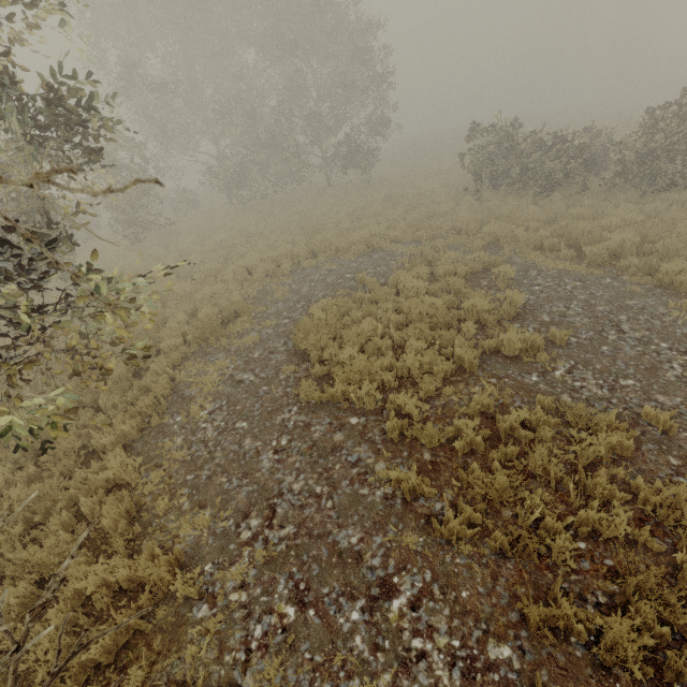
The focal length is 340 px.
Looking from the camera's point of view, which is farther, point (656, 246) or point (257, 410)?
point (656, 246)

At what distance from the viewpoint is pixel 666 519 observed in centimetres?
408

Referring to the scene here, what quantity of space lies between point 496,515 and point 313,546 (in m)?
2.42

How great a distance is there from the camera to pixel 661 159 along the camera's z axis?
13.1m

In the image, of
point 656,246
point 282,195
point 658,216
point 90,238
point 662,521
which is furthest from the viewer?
point 282,195

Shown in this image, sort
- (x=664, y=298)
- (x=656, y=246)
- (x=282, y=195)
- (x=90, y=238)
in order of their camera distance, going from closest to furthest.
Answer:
(x=664, y=298), (x=656, y=246), (x=90, y=238), (x=282, y=195)

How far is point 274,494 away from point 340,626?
197cm

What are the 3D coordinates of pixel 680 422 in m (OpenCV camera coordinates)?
(5.15, 1.21, 5.25)

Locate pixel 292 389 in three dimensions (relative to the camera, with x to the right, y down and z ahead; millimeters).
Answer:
(-996, 891, 6711)

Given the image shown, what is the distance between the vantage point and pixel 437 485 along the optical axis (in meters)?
4.96

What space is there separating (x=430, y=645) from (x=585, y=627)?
4.97 feet

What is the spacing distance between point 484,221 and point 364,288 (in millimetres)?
6858

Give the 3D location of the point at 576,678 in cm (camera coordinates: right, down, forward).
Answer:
(214, 308, 315)

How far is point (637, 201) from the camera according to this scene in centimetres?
1354

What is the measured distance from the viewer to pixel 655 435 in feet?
16.8

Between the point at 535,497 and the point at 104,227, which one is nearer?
the point at 535,497

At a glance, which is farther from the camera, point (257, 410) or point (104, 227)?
point (104, 227)

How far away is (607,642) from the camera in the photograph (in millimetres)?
3195

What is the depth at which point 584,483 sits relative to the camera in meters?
4.53

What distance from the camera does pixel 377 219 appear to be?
659 inches

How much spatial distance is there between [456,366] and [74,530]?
712 centimetres

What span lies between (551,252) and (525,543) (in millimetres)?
10287
